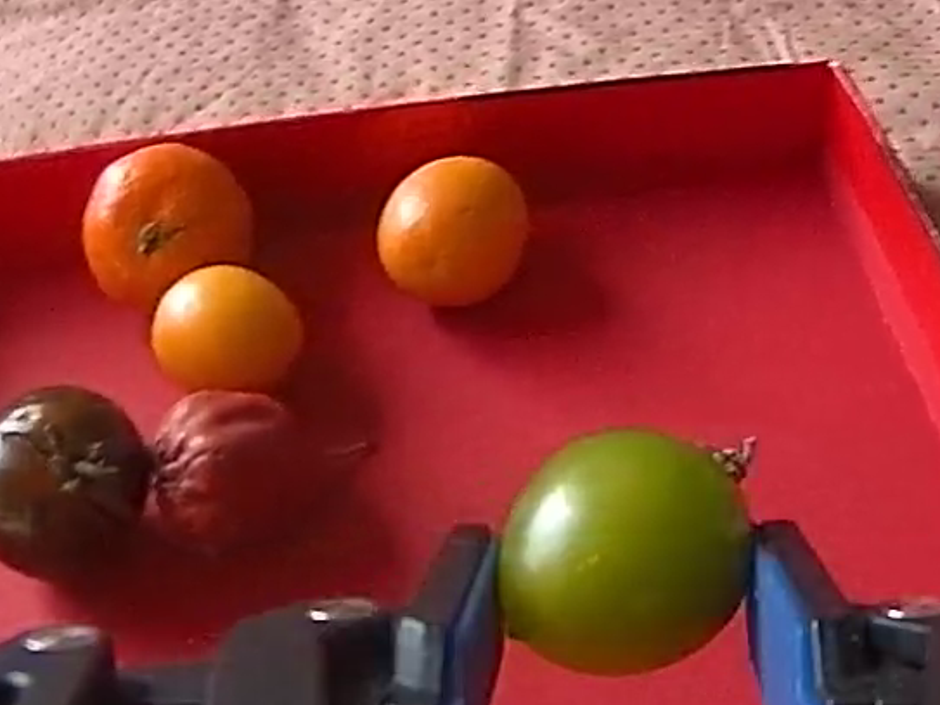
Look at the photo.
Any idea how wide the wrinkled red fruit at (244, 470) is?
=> Somewhere near 33 mm.
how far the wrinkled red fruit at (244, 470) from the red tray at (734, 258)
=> Approximately 130 mm.
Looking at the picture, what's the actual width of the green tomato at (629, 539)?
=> About 29 mm, judging by the image.
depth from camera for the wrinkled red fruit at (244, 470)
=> Looks like 235 mm.
